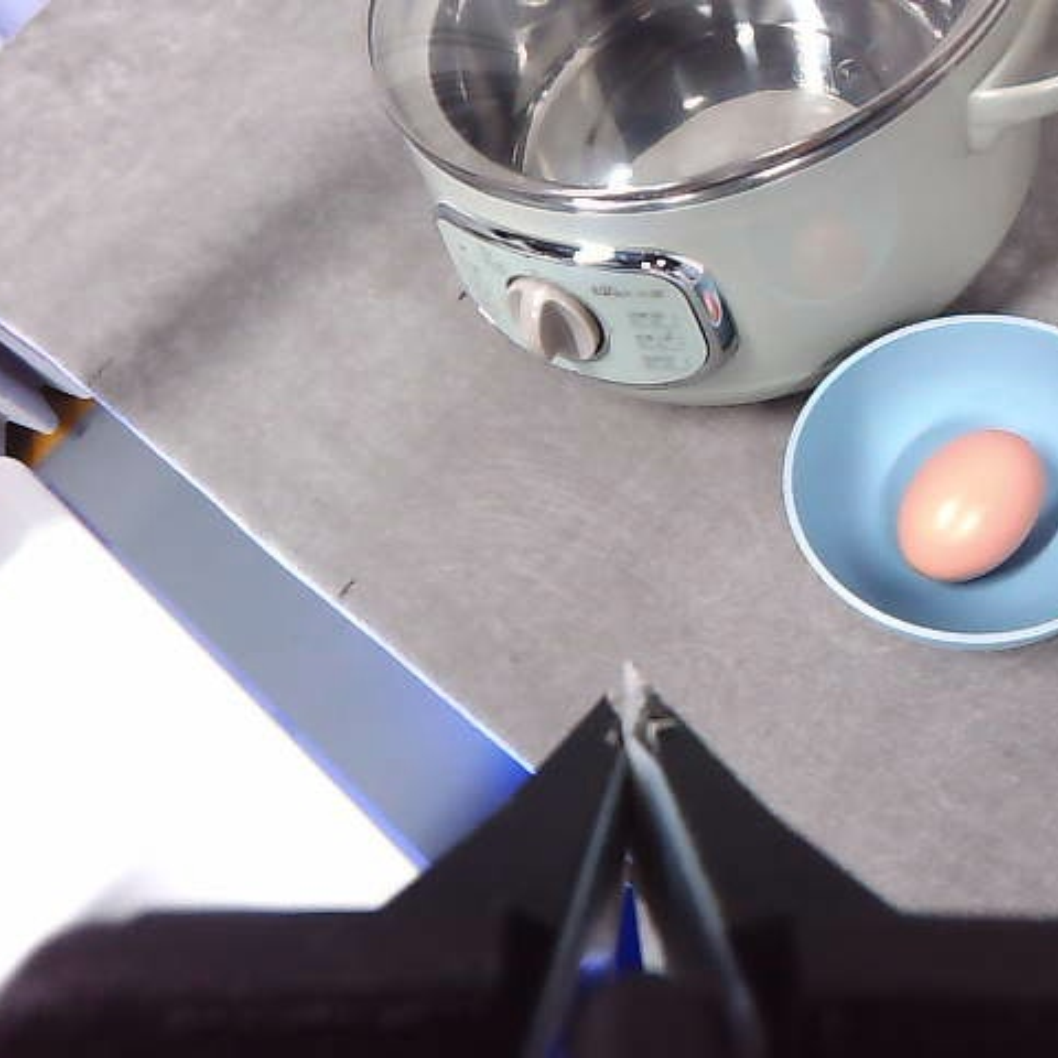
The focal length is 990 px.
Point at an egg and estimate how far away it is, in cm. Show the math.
Position in the image: (973, 503)
Edges: (911, 564), (1030, 446)
Apparent size = √((1030 − 911)² + (564 − 446)²) = 168 px
True size ≈ 5.7 cm
Depth = focal length × true size ÷ apparent size = 990 × 5.7 ÷ 168 = 33.6 cm
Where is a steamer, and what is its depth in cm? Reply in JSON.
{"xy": [792, 245], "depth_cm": 32.6}
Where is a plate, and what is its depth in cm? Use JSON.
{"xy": [858, 554], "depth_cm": 36.4}
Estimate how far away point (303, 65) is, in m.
0.612
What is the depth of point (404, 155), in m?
0.552
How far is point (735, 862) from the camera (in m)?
0.087
